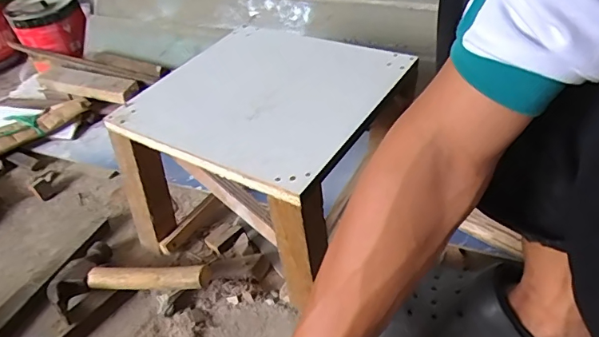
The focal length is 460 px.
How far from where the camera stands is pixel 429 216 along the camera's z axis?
0.311 meters

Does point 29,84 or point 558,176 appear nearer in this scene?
point 558,176

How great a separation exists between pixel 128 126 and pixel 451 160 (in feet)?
1.268

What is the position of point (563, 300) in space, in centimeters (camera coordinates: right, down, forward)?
(25.4, 12.7, 44.2)

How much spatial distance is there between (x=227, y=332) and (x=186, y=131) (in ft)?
0.831

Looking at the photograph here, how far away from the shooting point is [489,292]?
0.484 metres

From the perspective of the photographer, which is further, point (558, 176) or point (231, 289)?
point (231, 289)

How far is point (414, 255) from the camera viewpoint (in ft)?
1.046

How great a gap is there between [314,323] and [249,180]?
0.160 meters

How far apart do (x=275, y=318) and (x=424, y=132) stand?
36.9cm

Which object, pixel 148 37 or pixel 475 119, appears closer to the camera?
pixel 475 119

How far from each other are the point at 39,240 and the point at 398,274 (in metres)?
0.593

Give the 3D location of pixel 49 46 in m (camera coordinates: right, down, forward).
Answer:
(-0.521, -0.253, 0.956)

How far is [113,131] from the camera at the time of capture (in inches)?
21.76

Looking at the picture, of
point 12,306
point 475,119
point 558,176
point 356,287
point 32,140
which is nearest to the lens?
point 475,119

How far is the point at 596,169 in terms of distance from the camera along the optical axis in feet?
1.098

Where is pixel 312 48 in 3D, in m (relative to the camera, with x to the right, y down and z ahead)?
(0.018, -0.160, 0.611)

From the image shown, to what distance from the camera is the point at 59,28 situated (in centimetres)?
93.4

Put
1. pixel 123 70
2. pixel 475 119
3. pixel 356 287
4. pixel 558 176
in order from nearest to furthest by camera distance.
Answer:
pixel 475 119 → pixel 356 287 → pixel 558 176 → pixel 123 70

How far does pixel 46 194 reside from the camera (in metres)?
0.759

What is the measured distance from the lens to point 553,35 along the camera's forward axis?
239 millimetres

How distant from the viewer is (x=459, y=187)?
30.8 centimetres

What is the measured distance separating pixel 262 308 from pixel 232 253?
0.334 feet
